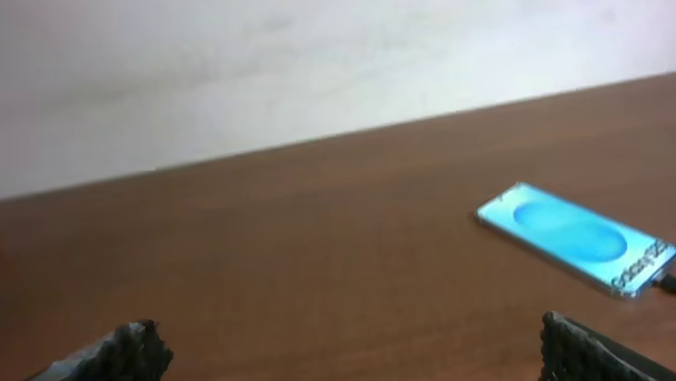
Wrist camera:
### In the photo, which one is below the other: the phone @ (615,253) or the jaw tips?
the jaw tips

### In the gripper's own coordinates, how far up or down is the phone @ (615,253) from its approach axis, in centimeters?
10.5 cm down

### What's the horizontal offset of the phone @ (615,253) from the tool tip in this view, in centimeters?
20.0 cm to the right

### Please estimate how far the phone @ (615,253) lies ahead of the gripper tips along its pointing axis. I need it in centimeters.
~19.0 cm

